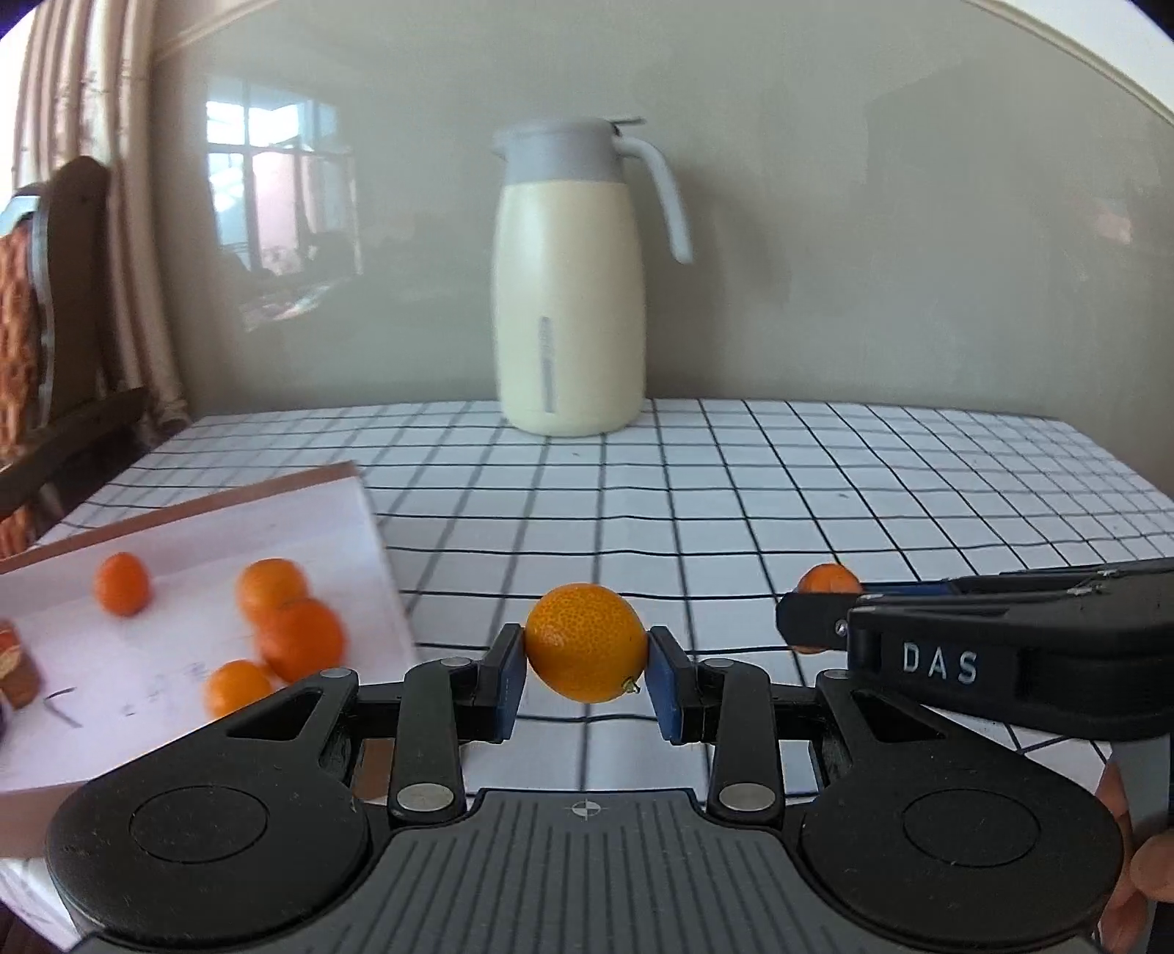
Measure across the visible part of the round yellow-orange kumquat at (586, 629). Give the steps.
Physical span ≈ 3.2 cm
Edges: (586, 583), (586, 703)
Apparent span = 703 − 583 = 120 px
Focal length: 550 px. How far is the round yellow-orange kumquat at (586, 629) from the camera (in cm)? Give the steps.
Depth = focal length × physical span ÷ apparent span = 550 × 3.2 ÷ 120 = 14.7 cm
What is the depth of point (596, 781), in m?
0.183
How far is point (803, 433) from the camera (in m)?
0.466
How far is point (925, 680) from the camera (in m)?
0.092
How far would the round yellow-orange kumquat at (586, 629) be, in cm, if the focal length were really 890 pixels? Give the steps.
Depth = focal length × physical span ÷ apparent span = 890 × 3.2 ÷ 120 = 23.7 cm
